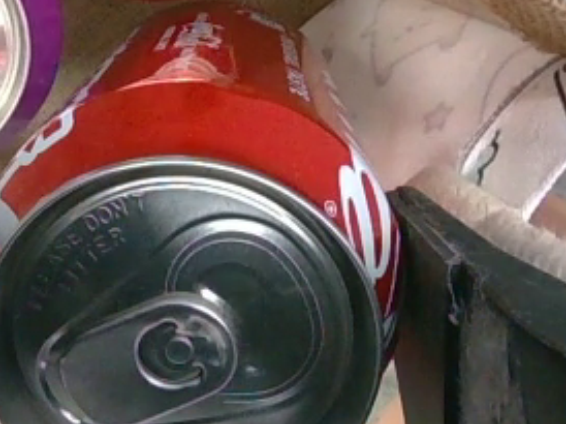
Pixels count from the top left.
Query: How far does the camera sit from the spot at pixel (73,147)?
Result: Approx. 0.110 m
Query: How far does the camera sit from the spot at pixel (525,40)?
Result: Approx. 0.171 m
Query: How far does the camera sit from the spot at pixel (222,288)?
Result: Approx. 0.107 m
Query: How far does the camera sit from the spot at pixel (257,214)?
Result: Approx. 0.104 m
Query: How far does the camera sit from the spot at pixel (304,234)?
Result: Approx. 0.106 m
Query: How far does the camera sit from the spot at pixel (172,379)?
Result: Approx. 0.110 m
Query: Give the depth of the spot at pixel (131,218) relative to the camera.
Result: Approx. 0.103 m
